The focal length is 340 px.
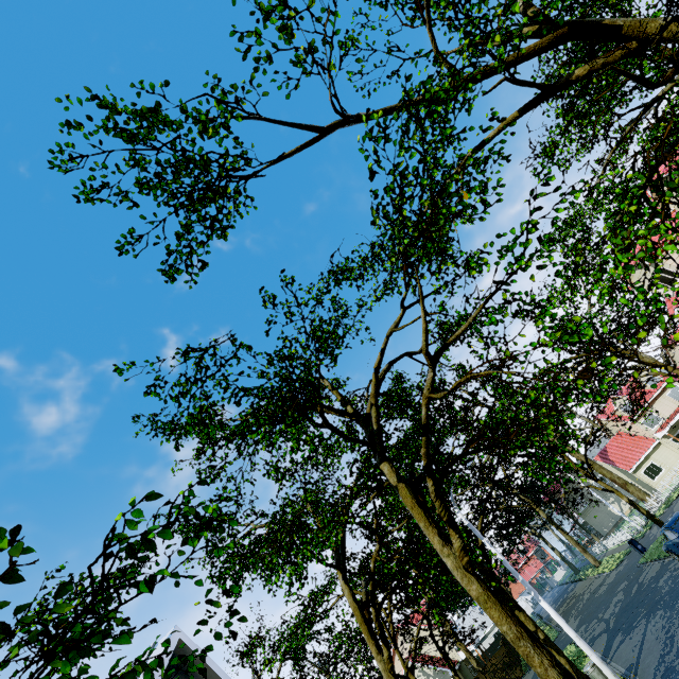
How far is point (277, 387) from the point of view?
9141mm

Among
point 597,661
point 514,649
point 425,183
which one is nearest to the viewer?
point 425,183

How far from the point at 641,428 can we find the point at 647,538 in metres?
17.8

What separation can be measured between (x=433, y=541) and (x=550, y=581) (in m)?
84.2

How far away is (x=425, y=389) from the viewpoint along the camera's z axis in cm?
764

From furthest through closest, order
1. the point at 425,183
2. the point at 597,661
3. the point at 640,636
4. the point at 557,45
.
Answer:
the point at 640,636, the point at 597,661, the point at 557,45, the point at 425,183

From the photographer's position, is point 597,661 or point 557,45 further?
point 597,661

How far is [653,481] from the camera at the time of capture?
38.6 meters

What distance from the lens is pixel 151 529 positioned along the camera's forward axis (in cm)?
138

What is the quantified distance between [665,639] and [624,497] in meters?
12.3

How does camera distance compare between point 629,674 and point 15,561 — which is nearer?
point 15,561

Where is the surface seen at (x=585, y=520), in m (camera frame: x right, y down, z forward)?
(37.89, 27.91, 52.38)

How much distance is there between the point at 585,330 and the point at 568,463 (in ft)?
17.4

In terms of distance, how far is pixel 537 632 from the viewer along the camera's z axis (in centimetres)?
1620

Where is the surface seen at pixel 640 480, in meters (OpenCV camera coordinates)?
(35.08, 16.39, 39.59)

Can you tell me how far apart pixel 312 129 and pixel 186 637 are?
10.1 m

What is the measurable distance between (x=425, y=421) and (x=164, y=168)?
862 centimetres

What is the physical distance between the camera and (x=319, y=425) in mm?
10398

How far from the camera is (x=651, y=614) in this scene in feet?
50.3

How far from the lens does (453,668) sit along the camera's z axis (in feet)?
76.7

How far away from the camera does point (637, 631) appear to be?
15.3 metres

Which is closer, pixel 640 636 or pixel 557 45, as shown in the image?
pixel 557 45

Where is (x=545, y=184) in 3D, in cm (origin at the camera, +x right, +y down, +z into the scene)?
(335, -253, 552)
